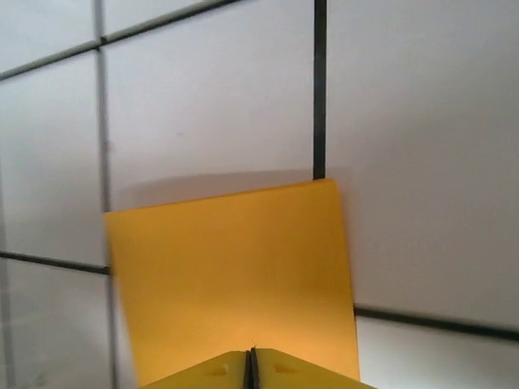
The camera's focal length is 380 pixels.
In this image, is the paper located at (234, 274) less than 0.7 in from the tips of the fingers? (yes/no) No
